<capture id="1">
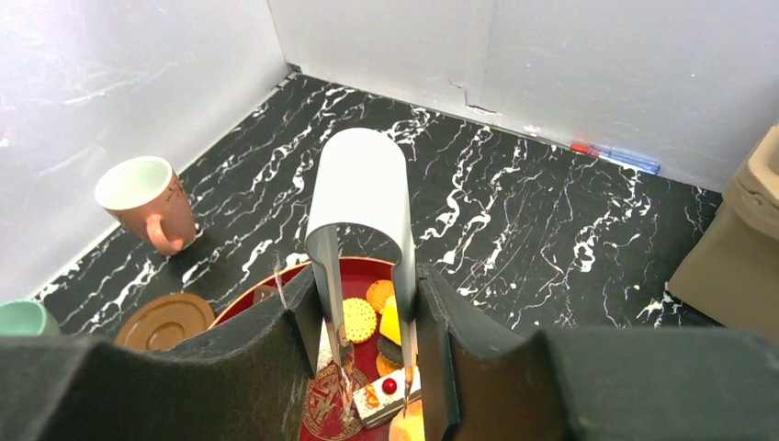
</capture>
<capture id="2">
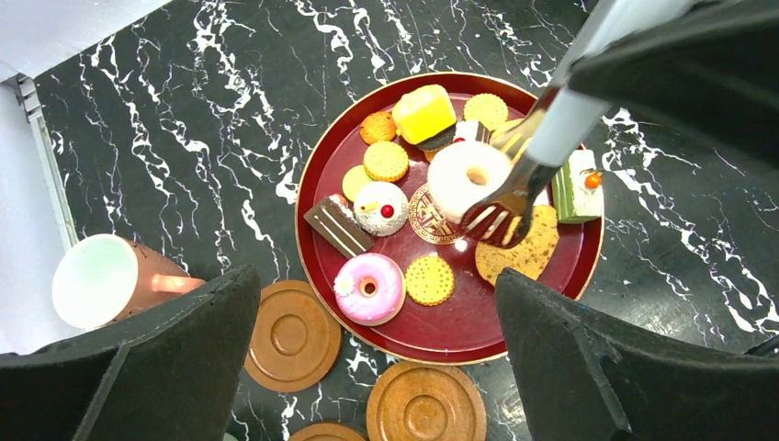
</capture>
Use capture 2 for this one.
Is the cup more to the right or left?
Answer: left
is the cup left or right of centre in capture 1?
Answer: left
